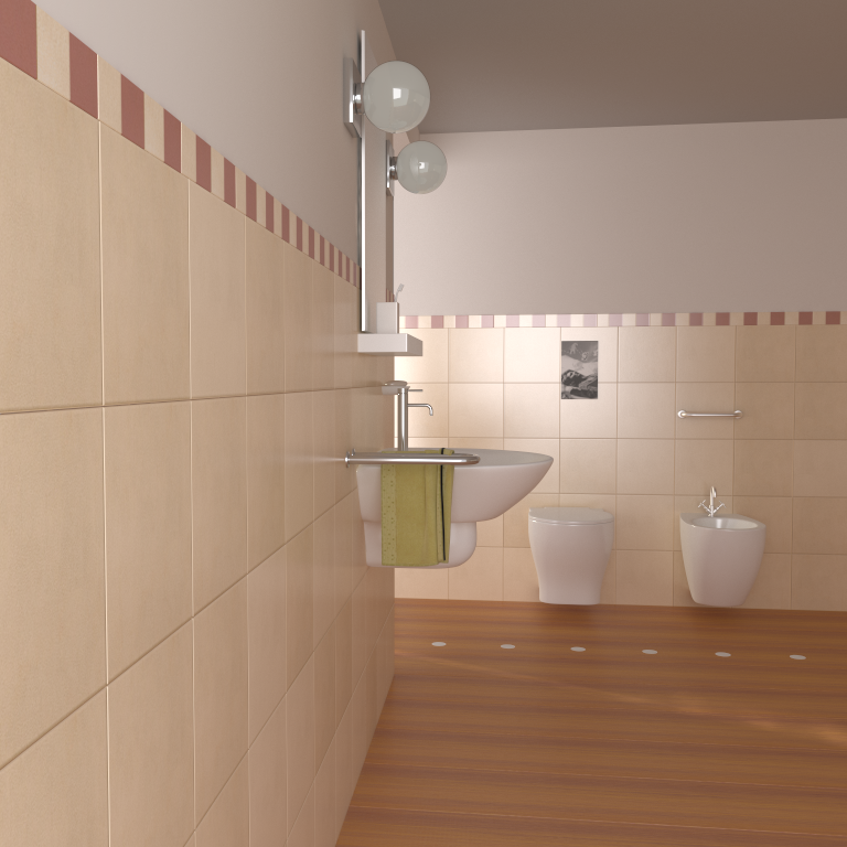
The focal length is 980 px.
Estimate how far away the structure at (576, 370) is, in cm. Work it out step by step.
Endpoints: (579, 341), (579, 399)
Actual size ≈ 27.7 cm
Size in pixels = 399 - 341 = 58 px
Distance = focal length * actual size / size in pixels = 980 * 27.7 / 58 = 468.0 cm
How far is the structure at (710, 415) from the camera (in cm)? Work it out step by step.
Endpoints: (676, 414), (742, 414)
Actual size ≈ 30.8 cm
Size in pixels = 742 - 676 = 66 px
Distance = focal length * actual size / size in pixels = 980 * 30.8 / 66 = 457.3 cm
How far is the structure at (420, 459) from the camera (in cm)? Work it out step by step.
Endpoints: (344, 458), (479, 458)
Actual size ≈ 34.1 cm
Size in pixels = 479 - 344 = 135 px
Distance = focal length * actual size / size in pixels = 980 * 34.1 / 135 = 247.5 cm
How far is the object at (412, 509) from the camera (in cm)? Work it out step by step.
Endpoints: (417, 463), (417, 566)
Actual size ≈ 26.8 cm
Size in pixels = 566 - 463 = 103 px
Distance = focal length * actual size / size in pixels = 980 * 26.8 / 103 = 255.0 cm
